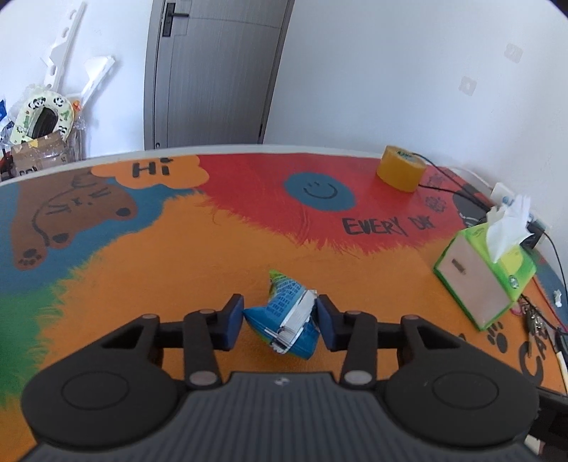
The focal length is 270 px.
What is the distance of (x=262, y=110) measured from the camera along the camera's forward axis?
1.715 meters

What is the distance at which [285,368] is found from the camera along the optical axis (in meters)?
0.157

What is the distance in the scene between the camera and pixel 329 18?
37.98 inches

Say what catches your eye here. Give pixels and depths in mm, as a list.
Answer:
- blue snack packet (289,325): 134 mm
- tissue box (486,280): 194 mm
- tabletop (170,269): 195 mm

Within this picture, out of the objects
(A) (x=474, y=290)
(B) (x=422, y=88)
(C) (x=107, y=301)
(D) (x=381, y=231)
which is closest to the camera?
(C) (x=107, y=301)

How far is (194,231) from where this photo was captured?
0.762 feet

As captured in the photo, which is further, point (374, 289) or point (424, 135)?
point (424, 135)

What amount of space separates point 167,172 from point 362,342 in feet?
0.967

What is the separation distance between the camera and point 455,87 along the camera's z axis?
22.08 inches

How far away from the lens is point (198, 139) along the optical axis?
1674 mm

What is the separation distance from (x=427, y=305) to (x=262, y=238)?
171 mm

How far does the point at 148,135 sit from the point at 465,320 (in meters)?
1.819

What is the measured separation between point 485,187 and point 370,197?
0.448 m

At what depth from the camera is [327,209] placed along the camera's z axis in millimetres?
303

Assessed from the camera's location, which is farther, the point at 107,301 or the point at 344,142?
the point at 344,142

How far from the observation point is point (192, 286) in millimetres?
189

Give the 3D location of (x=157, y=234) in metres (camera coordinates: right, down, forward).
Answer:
(-0.111, -0.004, 0.220)

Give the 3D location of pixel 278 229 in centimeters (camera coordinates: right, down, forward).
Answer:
(-0.3, -0.9, 25.9)
